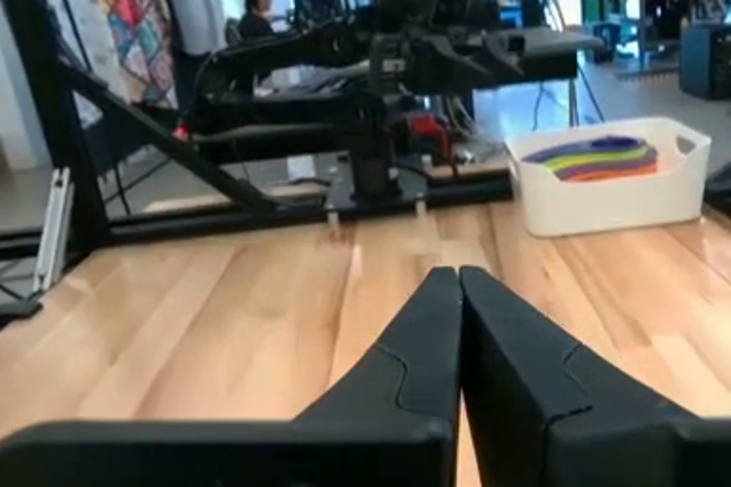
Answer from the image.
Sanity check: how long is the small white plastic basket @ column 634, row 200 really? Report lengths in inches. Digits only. 7.6
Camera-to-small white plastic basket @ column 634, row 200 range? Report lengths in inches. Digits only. 24.6
